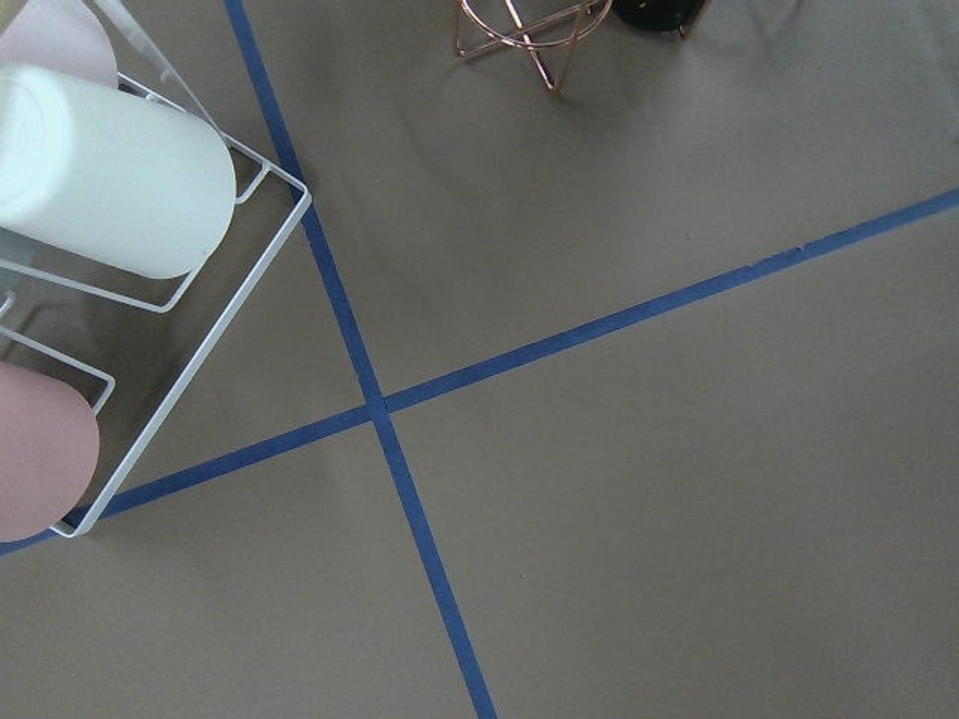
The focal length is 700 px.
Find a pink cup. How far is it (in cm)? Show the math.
Location: (48, 423)
Opposite edges: (49, 378), (49, 526)
Span in the image = 526 - 378 = 148 px
Real span ≈ 6.6 cm
Depth = focal length × real span / span in the image = 700 × 6.6 / 148 = 31.2 cm
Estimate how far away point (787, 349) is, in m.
0.409
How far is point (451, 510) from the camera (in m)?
0.390
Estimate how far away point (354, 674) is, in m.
0.378
